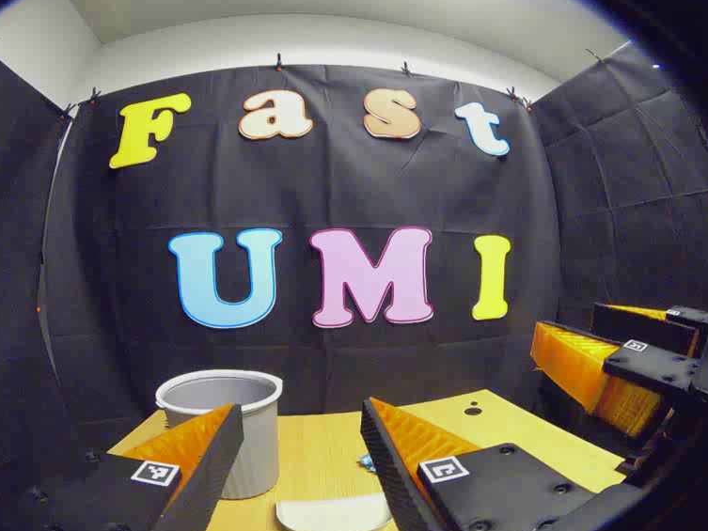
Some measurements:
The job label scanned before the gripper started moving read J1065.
If I'm looking through this camera, how far away is the point at (x=169, y=91)? Answer in a sentence.
Answer: The camera sees the point at (x=169, y=91) at a depth of 74.1 cm.
Work out how far the point at (x=294, y=225) is from the grey garbage bin at (x=260, y=447). Answer in a sentence.
Answer: A string stretched from the point at (x=294, y=225) to the grey garbage bin at (x=260, y=447) would measure 61.4 cm.
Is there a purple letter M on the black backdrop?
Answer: Yes, a purple letter M is on the black backdrop.
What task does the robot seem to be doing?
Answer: Probably clearing rubbish off the table
What is the Euclidean distance between the point at (x=119, y=403) and the wooden desktop at (x=324, y=449)? Answer in a sentence.
Answer: The Euclidean distance from the point at (x=119, y=403) to the wooden desktop at (x=324, y=449) measures 65.7 cm.
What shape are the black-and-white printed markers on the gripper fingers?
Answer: Square
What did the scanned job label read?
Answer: J1065
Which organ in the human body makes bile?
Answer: The liver
